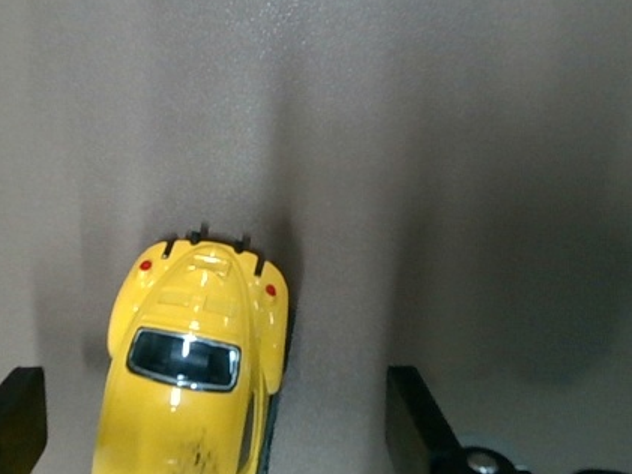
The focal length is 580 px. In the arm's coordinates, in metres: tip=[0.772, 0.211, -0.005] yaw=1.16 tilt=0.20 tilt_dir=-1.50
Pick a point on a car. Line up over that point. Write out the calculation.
Car: at (195, 384)
Going straight down, the gripper lands at: (217, 377)
Gap right in the image ≈ 0.002 m
Gap up in the image ≈ 0.015 m
Image right, in the arm's axes = (cos(yaw), sin(yaw)) = (cos(1.16), sin(1.16)) = (0.399, 0.917)
Image up, in the arm's axes = (-sin(yaw), cos(yaw)) = (-0.917, 0.399)
Move = gap right × image right + gap up × image up = 0.002 × (0.399, 0.917) + 0.015 × (-0.917, 0.399) = (-0.013, 0.008) m
Goal = tip + move = (0.772, 0.211) + (-0.013, 0.008) = (0.759, 0.219) m
Distance to move = √((-0.013)² + 0.008²) = 0.015 m
Lined up before moving (within 0.02 m)? 0.015 < 0.02, so yes
